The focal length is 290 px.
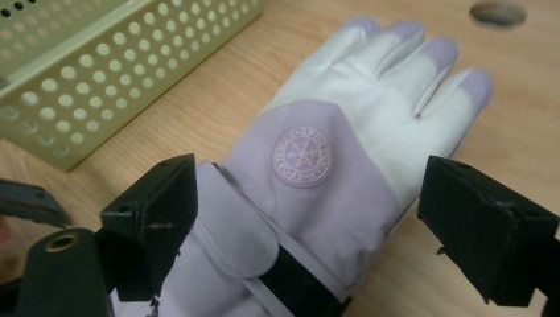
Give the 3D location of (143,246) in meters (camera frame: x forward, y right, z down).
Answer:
(0.063, -0.030, 0.020)

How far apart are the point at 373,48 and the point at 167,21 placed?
0.576 feet

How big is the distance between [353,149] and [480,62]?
20.3 centimetres

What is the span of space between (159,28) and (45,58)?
19.9 centimetres

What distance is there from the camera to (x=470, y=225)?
72 millimetres

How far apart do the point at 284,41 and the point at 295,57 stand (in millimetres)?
29

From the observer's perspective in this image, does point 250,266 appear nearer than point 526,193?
Yes

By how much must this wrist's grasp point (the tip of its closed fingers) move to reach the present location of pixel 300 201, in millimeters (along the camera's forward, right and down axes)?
(16, 1, 13)

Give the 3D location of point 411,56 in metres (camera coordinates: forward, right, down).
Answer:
(0.172, 0.079, -0.061)

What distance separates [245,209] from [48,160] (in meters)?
0.193

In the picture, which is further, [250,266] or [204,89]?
[204,89]

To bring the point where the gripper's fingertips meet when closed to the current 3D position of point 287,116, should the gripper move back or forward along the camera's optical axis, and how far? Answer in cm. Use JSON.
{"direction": "forward", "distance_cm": 3.5}

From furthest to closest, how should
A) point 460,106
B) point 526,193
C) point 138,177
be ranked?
point 138,177 > point 526,193 > point 460,106

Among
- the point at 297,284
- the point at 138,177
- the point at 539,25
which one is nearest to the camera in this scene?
the point at 297,284

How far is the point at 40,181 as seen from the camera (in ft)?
0.786

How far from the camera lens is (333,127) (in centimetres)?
13.9

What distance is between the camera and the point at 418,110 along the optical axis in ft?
0.473

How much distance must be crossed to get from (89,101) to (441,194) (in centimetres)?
24.9

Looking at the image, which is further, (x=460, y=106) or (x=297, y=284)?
(x=460, y=106)

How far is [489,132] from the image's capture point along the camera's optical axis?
21.5 centimetres

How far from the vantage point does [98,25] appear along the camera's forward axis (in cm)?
36.2

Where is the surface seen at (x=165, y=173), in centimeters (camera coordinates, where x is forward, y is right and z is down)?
(7.9, -3.1, 0.4)

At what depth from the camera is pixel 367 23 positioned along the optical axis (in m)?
0.196

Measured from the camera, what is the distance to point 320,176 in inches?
5.11

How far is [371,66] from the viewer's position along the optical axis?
159 mm

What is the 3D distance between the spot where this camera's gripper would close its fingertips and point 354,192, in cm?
3.4

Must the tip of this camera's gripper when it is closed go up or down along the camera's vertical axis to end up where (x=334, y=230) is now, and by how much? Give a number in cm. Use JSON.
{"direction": "down", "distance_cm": 2.5}
